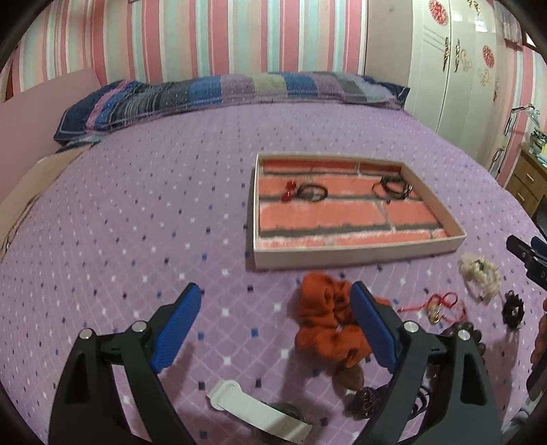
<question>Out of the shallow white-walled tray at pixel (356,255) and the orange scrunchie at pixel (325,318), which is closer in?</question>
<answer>Going with the orange scrunchie.</answer>
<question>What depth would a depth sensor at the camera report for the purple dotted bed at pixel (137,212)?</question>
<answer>The purple dotted bed at pixel (137,212) sits about 318mm away.</answer>
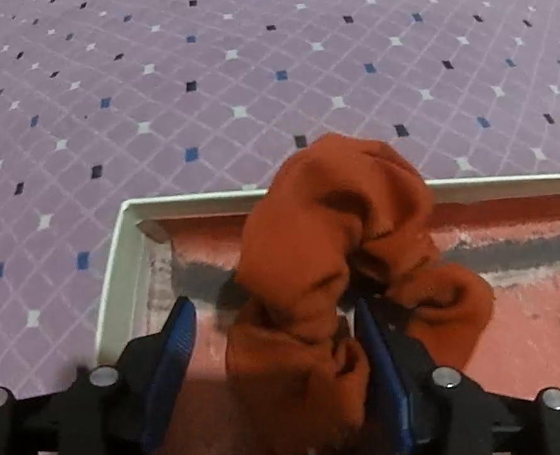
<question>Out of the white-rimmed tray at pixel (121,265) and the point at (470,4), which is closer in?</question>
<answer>Going with the white-rimmed tray at pixel (121,265).</answer>
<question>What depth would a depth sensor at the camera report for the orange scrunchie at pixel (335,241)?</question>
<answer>The orange scrunchie at pixel (335,241) sits about 103mm away.</answer>
